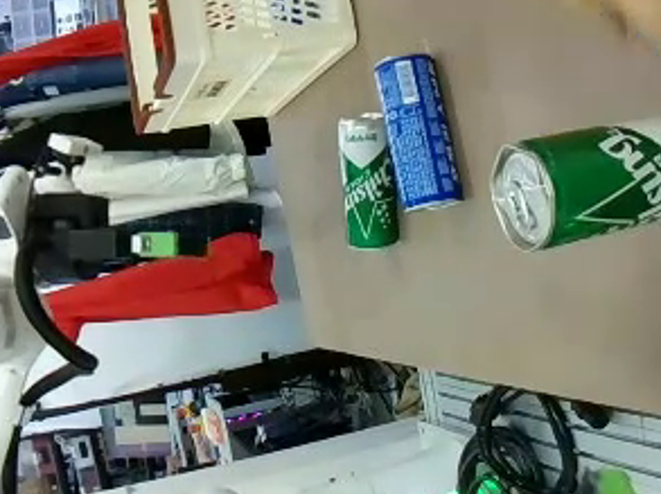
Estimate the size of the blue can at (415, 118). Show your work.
Real size ≈ 12.8 cm
Edges: (403, 58), (433, 206)
Size in the image = √((433 − 403)² + (206 − 58)²) = 151 px
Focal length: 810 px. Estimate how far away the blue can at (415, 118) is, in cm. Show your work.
Depth = focal length × real size ÷ size in the image = 810 × 12.8 ÷ 151 = 68.7 cm
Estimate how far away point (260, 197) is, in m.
2.228
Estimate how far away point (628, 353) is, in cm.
52.8
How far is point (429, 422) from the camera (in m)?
1.222
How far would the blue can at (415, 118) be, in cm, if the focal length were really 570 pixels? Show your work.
Depth = focal length × real size ÷ size in the image = 570 × 12.8 ÷ 151 = 48.3 cm
